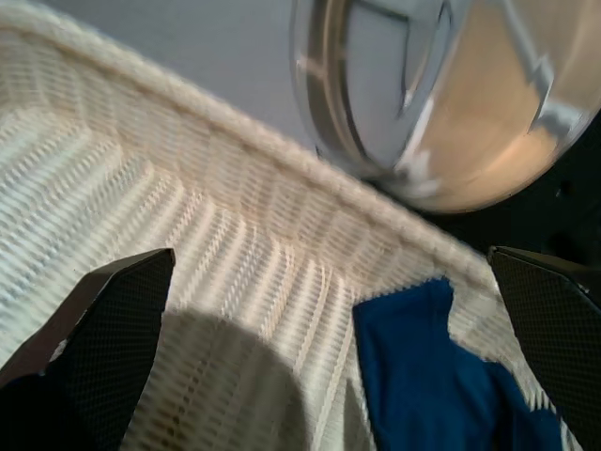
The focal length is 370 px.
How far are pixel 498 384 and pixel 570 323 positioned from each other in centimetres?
22.9

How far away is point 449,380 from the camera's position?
25.6cm

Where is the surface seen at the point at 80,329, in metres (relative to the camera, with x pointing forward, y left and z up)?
(0.066, 0.039, -0.019)

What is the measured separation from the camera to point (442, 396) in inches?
9.78

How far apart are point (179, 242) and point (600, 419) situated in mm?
222

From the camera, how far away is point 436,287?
25.9 cm

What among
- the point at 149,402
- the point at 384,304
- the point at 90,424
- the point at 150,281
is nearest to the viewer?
the point at 90,424

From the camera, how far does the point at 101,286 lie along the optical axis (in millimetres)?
76

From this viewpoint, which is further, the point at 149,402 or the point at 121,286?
the point at 149,402

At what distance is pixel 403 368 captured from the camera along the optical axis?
0.25 meters

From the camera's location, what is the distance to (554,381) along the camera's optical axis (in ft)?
0.27

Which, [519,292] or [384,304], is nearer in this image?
[519,292]

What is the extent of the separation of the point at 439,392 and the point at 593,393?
0.20 m

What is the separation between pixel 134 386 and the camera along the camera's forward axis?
0.268ft

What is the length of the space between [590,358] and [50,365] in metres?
0.10

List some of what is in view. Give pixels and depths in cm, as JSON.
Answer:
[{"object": "blue garment", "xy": [412, 375], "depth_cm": 25.0}]

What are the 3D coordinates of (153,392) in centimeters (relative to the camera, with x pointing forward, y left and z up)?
(19.2, 7.6, -8.9)

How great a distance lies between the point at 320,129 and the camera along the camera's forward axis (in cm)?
41.5
